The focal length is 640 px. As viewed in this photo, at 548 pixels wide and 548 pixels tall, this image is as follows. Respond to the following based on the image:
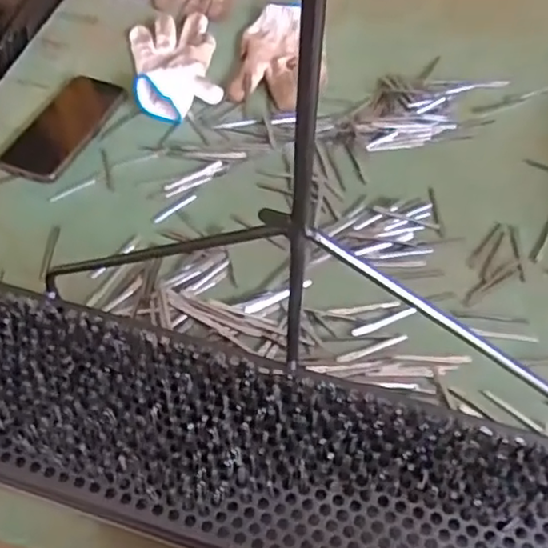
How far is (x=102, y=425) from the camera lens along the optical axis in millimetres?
445

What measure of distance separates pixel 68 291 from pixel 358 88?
422mm

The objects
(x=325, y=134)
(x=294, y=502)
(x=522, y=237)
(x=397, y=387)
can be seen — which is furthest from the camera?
(x=325, y=134)

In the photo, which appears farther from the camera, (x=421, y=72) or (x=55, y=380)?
(x=421, y=72)

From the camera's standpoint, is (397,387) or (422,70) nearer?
(397,387)

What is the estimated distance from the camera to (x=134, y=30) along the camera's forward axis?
0.843 meters

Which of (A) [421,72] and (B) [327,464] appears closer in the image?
(B) [327,464]

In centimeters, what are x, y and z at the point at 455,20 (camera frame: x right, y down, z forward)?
(23.9, -33.4, 87.1)

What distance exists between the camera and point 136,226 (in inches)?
26.19

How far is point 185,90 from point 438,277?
1.206ft

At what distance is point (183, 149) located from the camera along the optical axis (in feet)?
2.388

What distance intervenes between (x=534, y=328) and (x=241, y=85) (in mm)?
431

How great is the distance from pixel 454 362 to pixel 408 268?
11.1 cm

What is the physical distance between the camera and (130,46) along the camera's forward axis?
0.828 m

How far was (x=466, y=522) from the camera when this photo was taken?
1.380 ft

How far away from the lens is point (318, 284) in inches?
24.02

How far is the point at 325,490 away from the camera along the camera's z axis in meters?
0.430

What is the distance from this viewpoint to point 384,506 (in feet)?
1.396

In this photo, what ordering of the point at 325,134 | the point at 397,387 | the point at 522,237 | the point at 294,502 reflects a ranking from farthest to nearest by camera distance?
the point at 325,134
the point at 522,237
the point at 397,387
the point at 294,502

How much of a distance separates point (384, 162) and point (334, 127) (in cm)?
7.5

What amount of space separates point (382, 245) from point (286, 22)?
367 millimetres

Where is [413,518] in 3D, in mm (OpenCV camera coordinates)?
(92, 161, 421)

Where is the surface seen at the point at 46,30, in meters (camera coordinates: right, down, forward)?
(-0.300, -0.320, 0.844)
